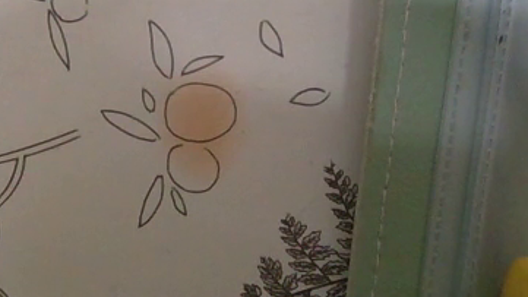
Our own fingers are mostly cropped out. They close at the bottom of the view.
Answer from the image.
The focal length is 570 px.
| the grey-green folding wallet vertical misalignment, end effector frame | up by 2cm |
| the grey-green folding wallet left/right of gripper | right |
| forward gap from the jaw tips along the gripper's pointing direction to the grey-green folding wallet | 1cm |
